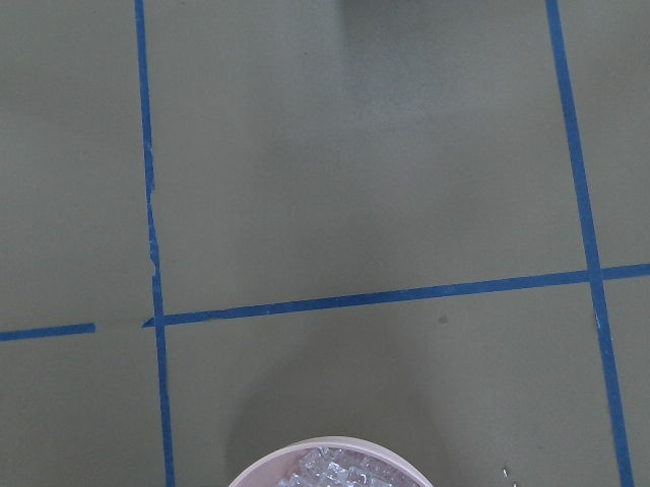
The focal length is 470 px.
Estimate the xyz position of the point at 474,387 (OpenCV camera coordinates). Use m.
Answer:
(0.130, 0.127, 0.410)

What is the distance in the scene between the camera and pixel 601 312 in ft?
1.298

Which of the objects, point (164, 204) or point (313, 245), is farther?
point (164, 204)

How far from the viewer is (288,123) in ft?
1.508

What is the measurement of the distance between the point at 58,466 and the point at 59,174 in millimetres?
306

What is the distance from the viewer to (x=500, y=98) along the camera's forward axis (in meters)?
0.424

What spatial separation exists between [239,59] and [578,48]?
317 millimetres

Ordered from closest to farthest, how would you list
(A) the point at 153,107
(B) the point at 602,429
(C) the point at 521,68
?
(B) the point at 602,429 < (C) the point at 521,68 < (A) the point at 153,107

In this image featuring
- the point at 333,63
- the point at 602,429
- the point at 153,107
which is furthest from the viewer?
the point at 153,107

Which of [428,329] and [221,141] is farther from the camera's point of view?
[221,141]

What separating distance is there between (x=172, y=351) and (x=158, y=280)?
0.072 meters

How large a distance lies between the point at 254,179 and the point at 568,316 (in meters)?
0.310

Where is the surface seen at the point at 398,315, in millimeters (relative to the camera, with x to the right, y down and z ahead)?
(66, 67, 427)

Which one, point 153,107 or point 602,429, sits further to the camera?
point 153,107

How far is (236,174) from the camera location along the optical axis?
46.7cm

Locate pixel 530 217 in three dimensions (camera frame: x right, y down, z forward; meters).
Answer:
(0.179, -0.021, 0.411)

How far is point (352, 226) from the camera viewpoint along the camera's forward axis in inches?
17.36

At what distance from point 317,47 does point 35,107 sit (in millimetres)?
321

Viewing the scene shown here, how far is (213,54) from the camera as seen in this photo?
48.0cm

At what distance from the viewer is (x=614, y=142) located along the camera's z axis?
1.323ft

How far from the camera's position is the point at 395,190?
436 mm

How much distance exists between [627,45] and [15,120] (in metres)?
0.620

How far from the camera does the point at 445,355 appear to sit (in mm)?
417
